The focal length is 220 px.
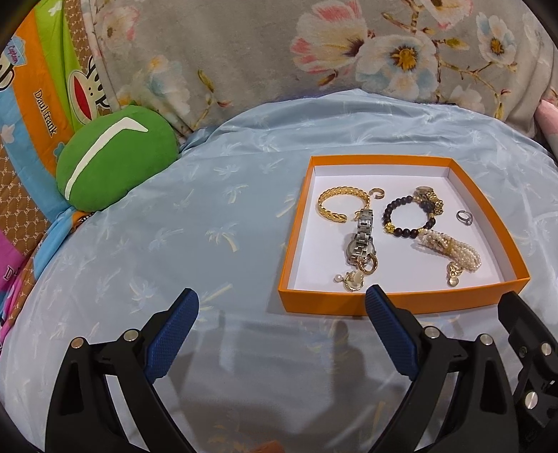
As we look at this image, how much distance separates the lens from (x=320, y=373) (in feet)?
0.369

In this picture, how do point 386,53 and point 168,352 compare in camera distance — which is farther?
point 386,53

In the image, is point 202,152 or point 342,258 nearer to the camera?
point 342,258

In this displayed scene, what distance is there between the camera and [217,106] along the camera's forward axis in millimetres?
485

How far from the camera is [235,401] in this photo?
0.104 metres

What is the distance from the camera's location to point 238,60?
1.281 feet

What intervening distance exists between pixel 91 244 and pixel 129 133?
293 mm

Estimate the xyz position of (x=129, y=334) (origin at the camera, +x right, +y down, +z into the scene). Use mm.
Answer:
(-59, 43, 65)

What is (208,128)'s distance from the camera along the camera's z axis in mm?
529

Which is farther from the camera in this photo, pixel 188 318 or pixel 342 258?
pixel 342 258

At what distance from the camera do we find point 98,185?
0.371 m

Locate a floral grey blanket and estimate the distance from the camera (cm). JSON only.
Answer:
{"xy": [316, 47], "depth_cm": 35.3}

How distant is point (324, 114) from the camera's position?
39.6 centimetres

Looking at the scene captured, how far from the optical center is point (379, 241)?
18.8 centimetres

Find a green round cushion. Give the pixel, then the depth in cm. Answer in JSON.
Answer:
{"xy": [114, 158], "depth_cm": 39.0}

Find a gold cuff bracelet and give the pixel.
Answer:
[339,204]

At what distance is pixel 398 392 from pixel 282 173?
308 mm

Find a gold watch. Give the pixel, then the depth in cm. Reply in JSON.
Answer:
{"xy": [431, 200], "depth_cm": 19.9}

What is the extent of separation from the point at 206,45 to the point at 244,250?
47.6cm

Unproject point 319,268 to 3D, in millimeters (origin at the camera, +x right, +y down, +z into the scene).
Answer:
(33, 35, 179)

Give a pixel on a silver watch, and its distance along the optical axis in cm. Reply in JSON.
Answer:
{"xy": [361, 240], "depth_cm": 17.4}

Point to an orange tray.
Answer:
(397,300)
